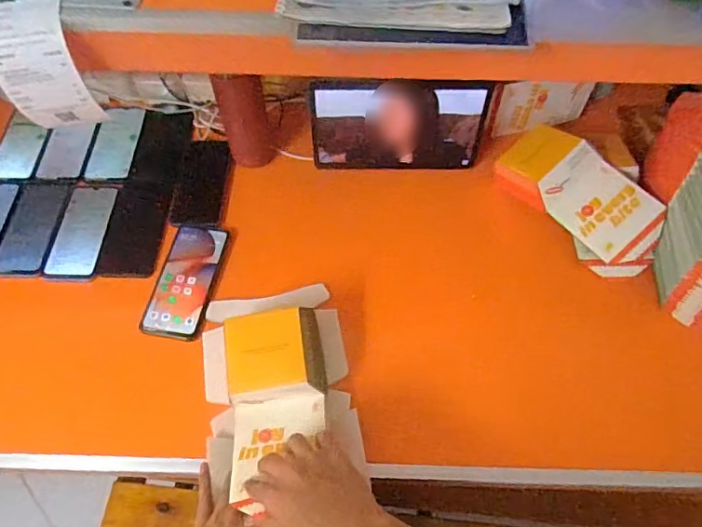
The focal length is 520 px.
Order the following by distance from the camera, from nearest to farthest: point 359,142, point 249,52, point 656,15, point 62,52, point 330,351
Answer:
point 656,15 < point 62,52 < point 249,52 < point 330,351 < point 359,142

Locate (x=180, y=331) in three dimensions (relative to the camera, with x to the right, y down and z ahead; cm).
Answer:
(-22.2, 8.9, 67.6)

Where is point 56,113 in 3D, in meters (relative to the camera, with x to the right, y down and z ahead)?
(-0.301, -0.153, 0.531)

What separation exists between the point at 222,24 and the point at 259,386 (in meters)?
0.388

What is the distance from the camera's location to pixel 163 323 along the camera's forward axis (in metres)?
0.678

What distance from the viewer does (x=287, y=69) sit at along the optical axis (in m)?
0.549

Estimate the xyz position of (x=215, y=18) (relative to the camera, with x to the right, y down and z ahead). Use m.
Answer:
(-0.136, -0.247, 0.524)

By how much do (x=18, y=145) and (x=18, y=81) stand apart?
0.363m

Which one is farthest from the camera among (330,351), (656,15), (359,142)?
(359,142)

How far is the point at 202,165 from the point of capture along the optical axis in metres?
0.804

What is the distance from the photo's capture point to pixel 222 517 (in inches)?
20.98

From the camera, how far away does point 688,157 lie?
659mm

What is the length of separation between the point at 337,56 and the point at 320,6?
69 mm

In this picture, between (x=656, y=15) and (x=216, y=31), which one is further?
(x=216, y=31)

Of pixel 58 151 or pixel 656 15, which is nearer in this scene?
pixel 656 15

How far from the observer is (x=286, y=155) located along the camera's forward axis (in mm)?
828

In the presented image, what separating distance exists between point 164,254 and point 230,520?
370mm

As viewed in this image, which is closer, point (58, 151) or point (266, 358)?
point (266, 358)

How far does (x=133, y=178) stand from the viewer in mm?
788

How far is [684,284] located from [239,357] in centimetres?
55.1

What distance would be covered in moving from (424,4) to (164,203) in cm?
48.5

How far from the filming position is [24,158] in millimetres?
799

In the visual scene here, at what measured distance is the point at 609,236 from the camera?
0.698m
